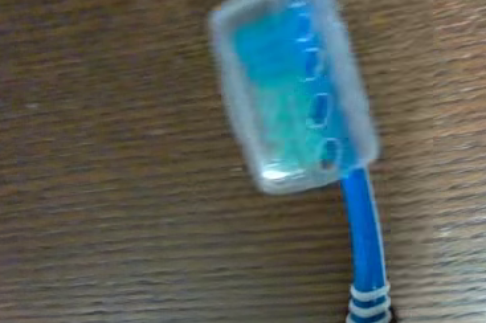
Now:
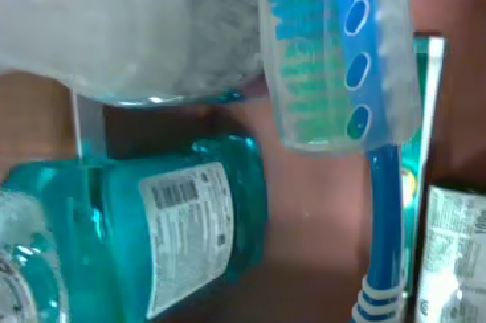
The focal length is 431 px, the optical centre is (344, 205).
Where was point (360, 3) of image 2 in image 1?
moved
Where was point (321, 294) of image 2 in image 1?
out of view
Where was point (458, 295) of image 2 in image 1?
out of view
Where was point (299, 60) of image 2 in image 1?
moved
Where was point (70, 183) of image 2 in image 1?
out of view
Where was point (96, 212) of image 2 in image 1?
out of view
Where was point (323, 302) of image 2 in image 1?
out of view
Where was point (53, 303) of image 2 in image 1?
out of view
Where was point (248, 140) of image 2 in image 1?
out of view
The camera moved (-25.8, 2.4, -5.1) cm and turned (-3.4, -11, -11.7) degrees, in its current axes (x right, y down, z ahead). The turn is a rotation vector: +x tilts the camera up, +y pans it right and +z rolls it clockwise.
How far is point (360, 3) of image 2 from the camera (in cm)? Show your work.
Match in image 1: it moved, so can't triangulate
Depth by eye ≈ 7.4 cm
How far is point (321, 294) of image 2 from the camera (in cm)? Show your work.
Match in image 1: out of view, so can't triangulate
Depth by eye ≈ 25.5 cm
